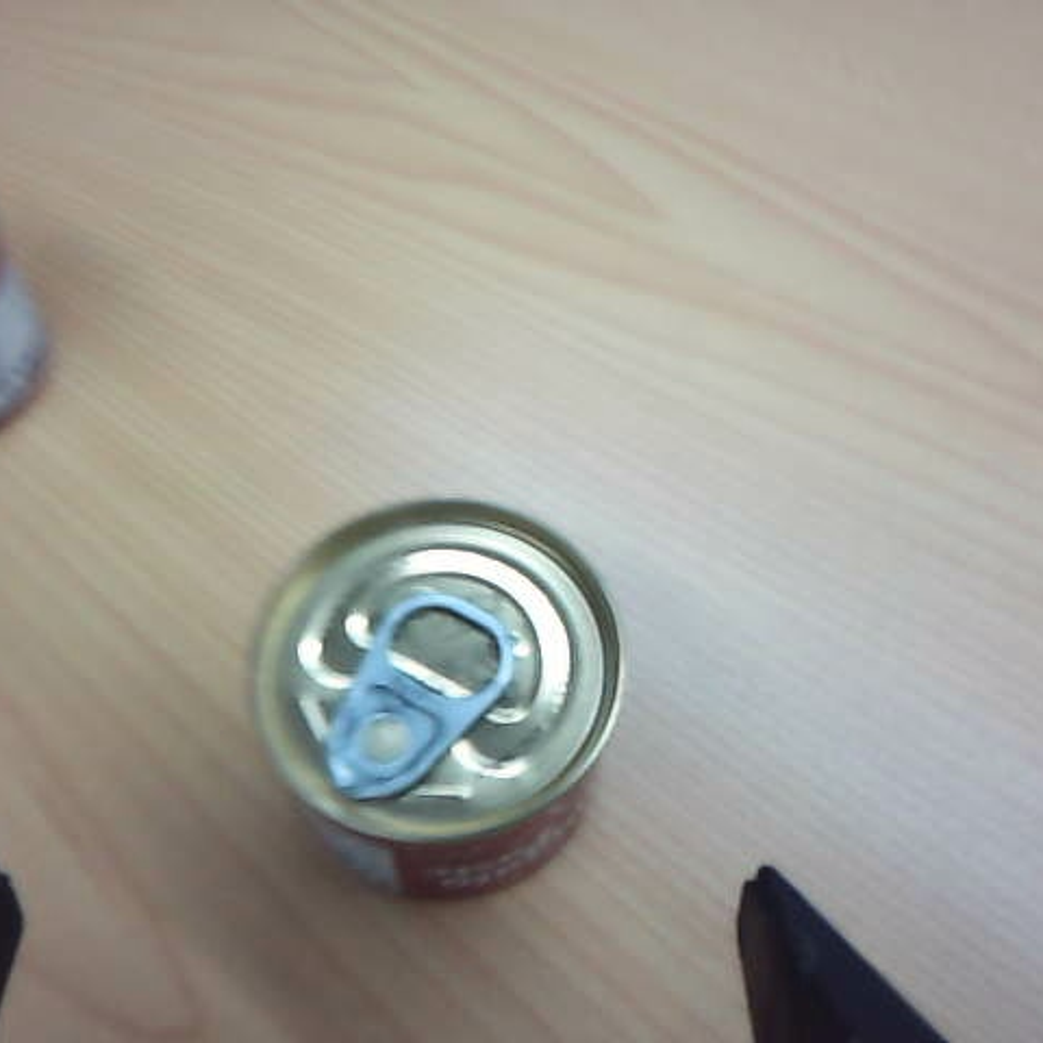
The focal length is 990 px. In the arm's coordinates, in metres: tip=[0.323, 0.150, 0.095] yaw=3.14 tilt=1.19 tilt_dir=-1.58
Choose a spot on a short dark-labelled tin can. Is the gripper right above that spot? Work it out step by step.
Short dark-labelled tin can: pixel (442, 650)
Going straight down, the gripper lands at: (405, 1035)
Gap right in the image ≈ 0.004 m
Gap up in the image ≈ 0.046 m
Image right, in the arm's axes = (cos(yaw), sin(yaw)) = (cos(3.14), sin(3.14)) = (-1.000, 0.002)
Image up, in the arm's axes = (-sin(yaw), cos(yaw)) = (-0.002, -1.000)
Move = gap right × image right + gap up × image up = 0.004 × (-1.000, 0.002) + 0.046 × (-0.002, -1.000) = (-0.004, -0.046) m
Goal = tip + move = (0.323, 0.150) + (-0.004, -0.046) = (0.319, 0.104) m
Distance to move = √((-0.004)² + (-0.046)²) = 0.046 m
Lined up (within 0.02 m)? 0.046 ≥ 0.02, so no
